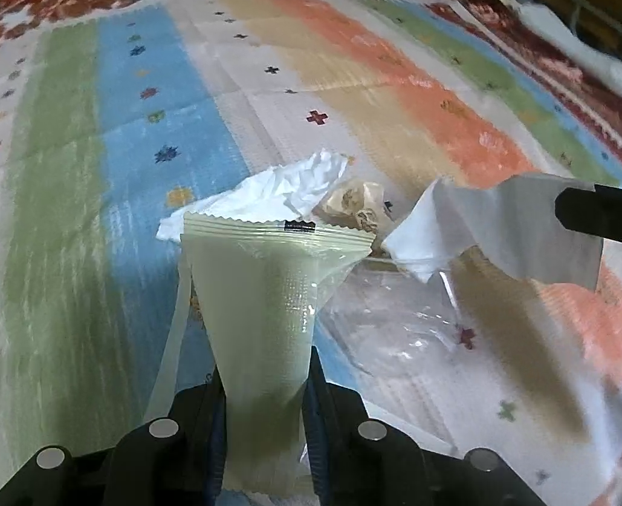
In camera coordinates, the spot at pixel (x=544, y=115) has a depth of 47.3 cm.
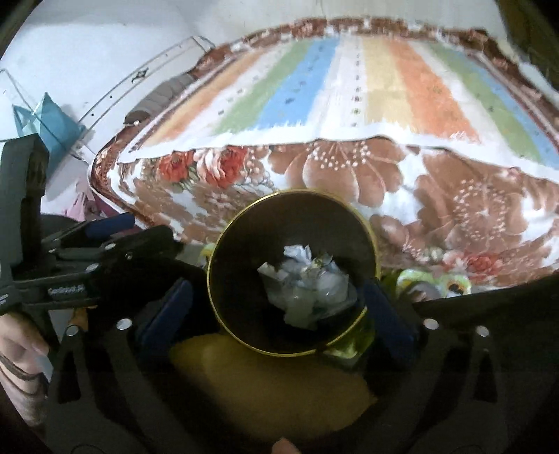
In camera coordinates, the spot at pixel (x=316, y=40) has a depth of 72.3 cm.
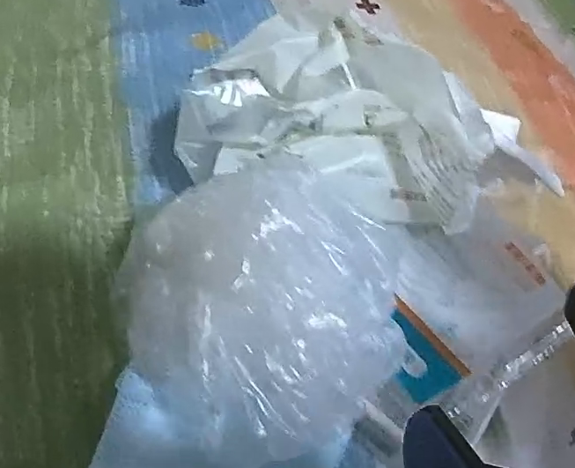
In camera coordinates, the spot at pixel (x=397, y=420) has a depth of 19.4 cm.
